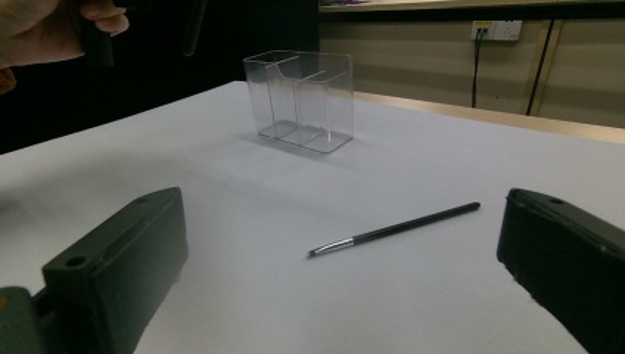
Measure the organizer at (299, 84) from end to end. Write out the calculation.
Real size ≈ 13.2 cm
Endpoints: (251, 101), (353, 101)
Size in pixels = 353 - 251 = 102 px
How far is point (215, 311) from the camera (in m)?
0.204
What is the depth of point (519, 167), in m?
0.316
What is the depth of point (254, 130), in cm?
45.8
